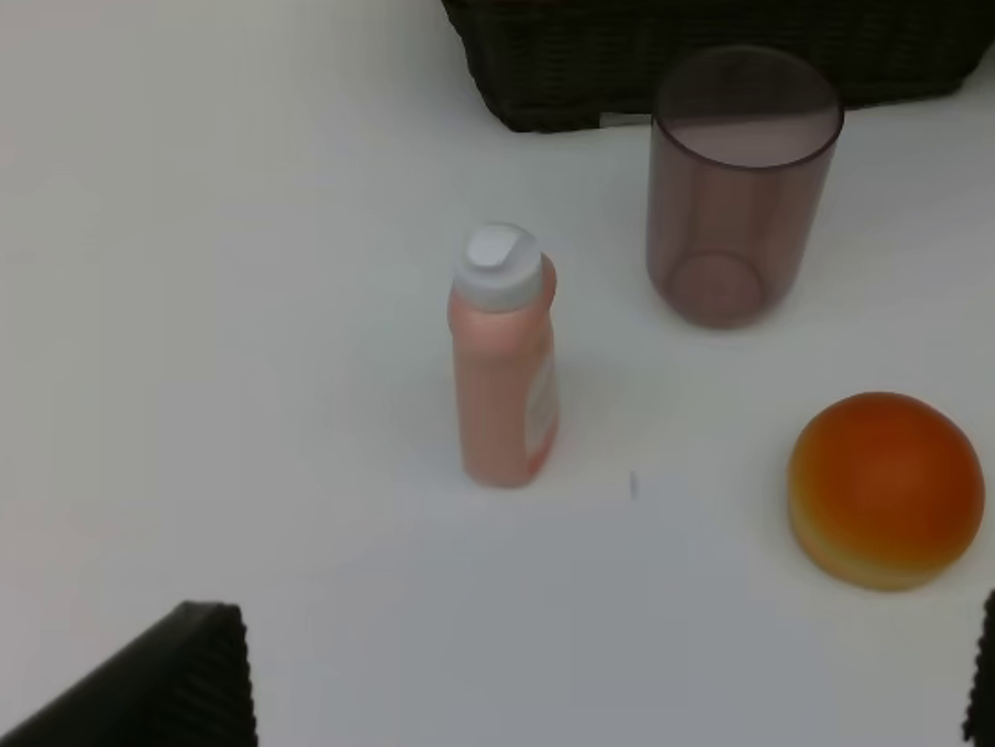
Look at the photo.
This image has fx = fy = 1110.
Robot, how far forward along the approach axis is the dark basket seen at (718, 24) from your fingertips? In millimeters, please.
400 mm
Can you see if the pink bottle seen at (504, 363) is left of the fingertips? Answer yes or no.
yes
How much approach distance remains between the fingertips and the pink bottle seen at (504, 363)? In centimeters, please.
22.1 cm
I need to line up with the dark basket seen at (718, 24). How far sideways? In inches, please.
right: 2.3 in
